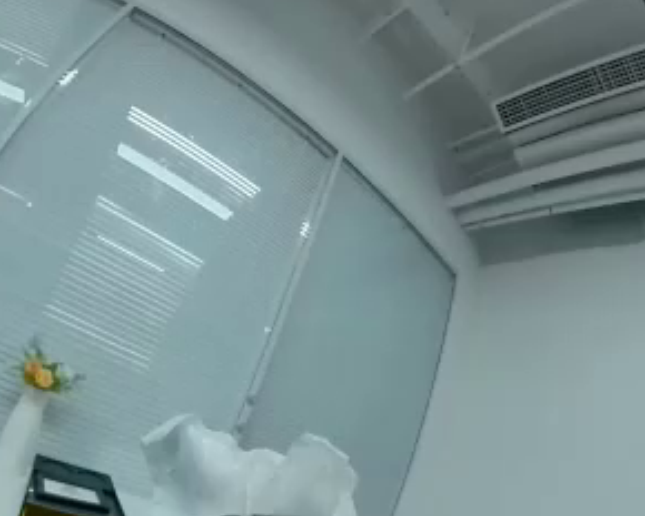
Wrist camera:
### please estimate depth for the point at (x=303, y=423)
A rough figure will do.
Around 1194 mm.

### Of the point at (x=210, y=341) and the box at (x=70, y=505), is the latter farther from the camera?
No.

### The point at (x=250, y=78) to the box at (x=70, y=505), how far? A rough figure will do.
My estimate is 1600 mm.

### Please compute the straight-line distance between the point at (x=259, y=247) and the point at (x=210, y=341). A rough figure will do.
roughly 402 mm

